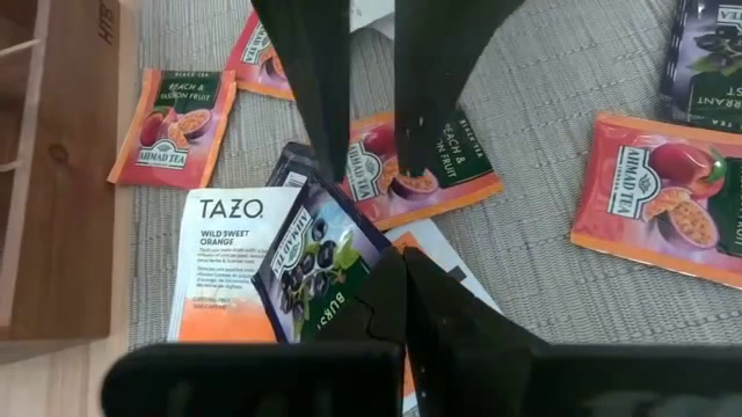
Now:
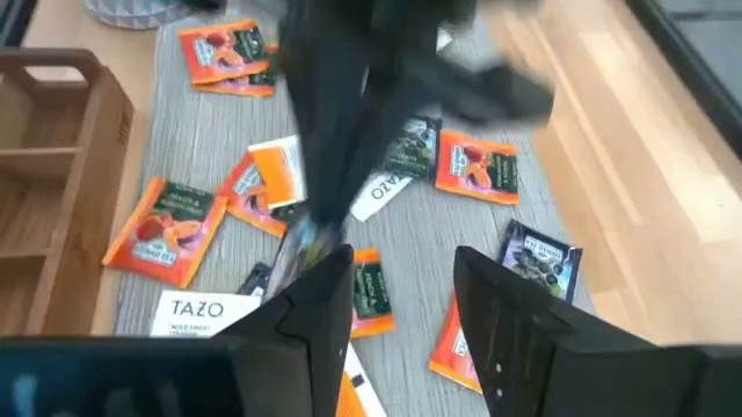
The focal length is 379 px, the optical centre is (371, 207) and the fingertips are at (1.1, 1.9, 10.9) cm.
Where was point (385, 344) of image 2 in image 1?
[490, 219]
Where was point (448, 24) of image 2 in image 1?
out of view
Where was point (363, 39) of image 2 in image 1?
out of view
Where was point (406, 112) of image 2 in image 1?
out of view
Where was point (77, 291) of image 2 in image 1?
[79, 214]
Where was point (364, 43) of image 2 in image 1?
out of view
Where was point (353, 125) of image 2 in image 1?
out of view
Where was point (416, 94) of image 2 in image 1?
out of view
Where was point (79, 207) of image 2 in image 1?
[49, 112]
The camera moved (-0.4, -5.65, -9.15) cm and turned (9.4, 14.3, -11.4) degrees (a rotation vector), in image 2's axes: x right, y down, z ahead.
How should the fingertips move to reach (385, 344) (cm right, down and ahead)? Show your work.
Same point in image 1: (490, 219)
Lens distortion: small
Corrected for the turn = (490, 219) rotated by (-9.4, -14.3, 11.4) degrees = (383, 294)
Parallax in y = 294 - 344 = -50 px
Pixels from centre = 294 - 207 = 87 px
Depth = (focal length * move down - pixels from centre * move ahead) / parallax = (379 * (-5.65) - 87 * (-9.15)) / (-50) = (-2141.35 - (-796.05)) / (-50) = -1345.3 / (-50) = 26.9 cm
Right of the camera = (x - centre x) * depth / focal length = (385 - 371) * 26.9 / 379 = 1.0 cm
Down from the camera = (y - centre y) * depth / focal length = (344 - 207) * 26.9 / 379 = 9.7 cm
From the fingertips = (right, down, depth) - fingertips = (1.0, 9.7, 26.9) - (1.1, 1.9, 10.9) = (-0.1, 7.8, 16.0) cm
Is that point where the fingertips would close? no
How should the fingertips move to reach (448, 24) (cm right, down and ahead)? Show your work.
Same point in image 1: out of view, so can't triangulate
Depth by eye: about 15.3 cm
Right of the camera = (x - centre x) * depth / focal length = (448 - 371) * 15.3 / 379 = 3.1 cm
Down from the camera = (y - centre y) * depth / focal length = (24 - 207) * 15.3 / 379 = -7.4 cm
From the fingertips = (right, down, depth) - fingertips = (3.1, -7.4, 15.3) - (1.1, 1.9, 10.9) = (2.0, -9.3, 4.4) cm
Is that point where the fingertips would close? no
